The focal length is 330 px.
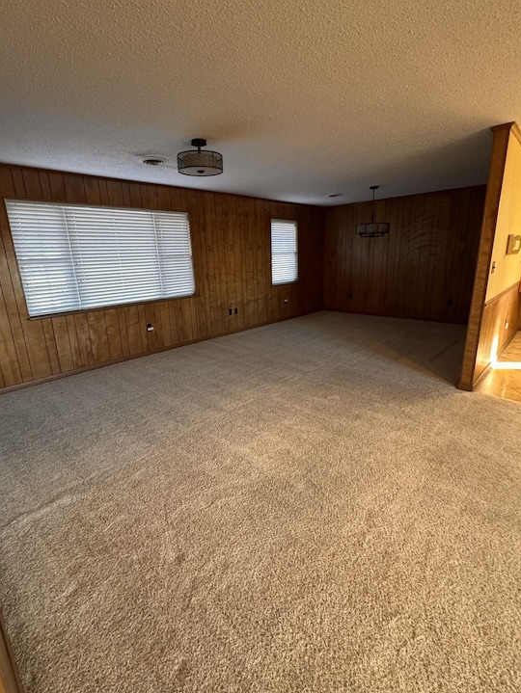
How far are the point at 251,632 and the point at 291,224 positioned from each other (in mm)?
6403

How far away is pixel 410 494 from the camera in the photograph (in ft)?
6.30

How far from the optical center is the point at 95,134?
247 centimetres

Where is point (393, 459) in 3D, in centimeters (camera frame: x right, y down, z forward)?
(87, 74, 223)

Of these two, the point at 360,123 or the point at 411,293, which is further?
the point at 411,293

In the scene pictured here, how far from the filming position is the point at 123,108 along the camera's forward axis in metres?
2.06

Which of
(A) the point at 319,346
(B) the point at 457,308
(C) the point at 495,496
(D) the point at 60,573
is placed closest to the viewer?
(D) the point at 60,573

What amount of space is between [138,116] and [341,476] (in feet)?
8.97

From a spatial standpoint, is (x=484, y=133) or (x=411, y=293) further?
(x=411, y=293)

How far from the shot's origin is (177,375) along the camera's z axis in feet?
12.4

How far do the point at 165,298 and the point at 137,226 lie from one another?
102cm

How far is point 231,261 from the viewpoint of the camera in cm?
548

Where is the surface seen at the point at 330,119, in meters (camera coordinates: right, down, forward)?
(0.51, -1.68, 2.41)

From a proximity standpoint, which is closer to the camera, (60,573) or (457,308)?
(60,573)

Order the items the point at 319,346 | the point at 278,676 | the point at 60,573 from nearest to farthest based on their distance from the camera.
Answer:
the point at 278,676
the point at 60,573
the point at 319,346

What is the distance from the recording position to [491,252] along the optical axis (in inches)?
117

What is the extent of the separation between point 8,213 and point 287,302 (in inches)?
188

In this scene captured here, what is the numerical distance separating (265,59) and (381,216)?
556 centimetres

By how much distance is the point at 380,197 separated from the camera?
6.14 m

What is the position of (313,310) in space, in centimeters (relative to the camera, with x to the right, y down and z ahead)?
(118, -84, 757)

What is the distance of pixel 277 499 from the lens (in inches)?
74.2

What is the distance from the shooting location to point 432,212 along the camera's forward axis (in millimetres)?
5988

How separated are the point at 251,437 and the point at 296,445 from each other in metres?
0.35
